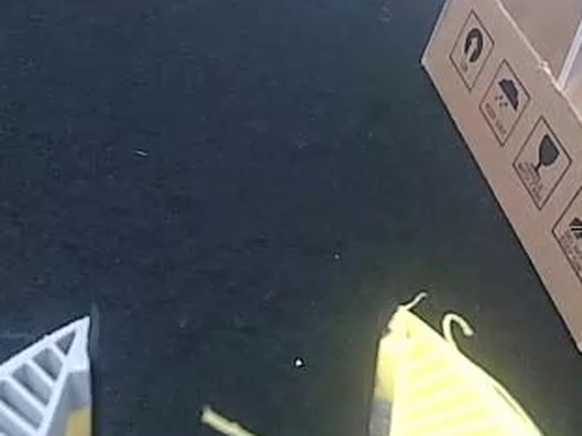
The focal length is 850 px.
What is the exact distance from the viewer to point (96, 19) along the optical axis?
0.33 meters

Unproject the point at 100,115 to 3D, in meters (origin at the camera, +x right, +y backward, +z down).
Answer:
(-0.067, -0.294, -0.036)

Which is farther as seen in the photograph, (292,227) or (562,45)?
(562,45)

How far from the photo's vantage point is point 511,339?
0.27 metres

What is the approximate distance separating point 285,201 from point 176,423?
0.09 metres

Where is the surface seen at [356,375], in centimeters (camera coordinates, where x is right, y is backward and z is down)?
(1.8, -24.9, 4.5)

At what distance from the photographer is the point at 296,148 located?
308 mm

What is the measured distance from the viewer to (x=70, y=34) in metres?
0.32

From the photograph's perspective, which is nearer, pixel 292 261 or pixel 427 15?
pixel 292 261

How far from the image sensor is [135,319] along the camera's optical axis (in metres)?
0.24

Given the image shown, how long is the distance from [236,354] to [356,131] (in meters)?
0.12

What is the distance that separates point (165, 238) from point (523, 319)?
115mm

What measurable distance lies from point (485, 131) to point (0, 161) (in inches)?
6.83

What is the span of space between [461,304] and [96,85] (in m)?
0.15

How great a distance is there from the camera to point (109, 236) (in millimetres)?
259

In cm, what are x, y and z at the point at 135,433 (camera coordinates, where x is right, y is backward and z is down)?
(-4.0, -21.8, 5.5)

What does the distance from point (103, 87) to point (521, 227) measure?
0.506 feet

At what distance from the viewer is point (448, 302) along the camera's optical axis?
27.7 cm

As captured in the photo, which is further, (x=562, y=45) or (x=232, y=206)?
(x=562, y=45)

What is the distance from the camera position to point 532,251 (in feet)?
0.97

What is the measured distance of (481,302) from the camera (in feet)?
0.92
